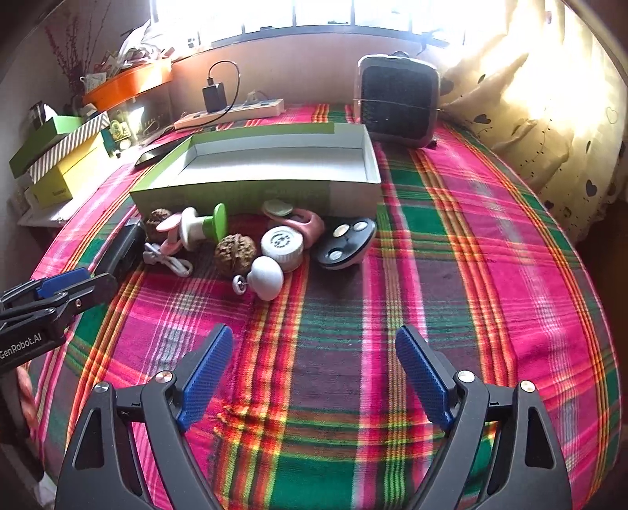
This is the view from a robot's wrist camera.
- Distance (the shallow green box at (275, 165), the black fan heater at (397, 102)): 18.0 cm.
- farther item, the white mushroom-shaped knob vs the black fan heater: The black fan heater.
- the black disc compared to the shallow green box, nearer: The black disc.
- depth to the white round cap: 15.1 cm.
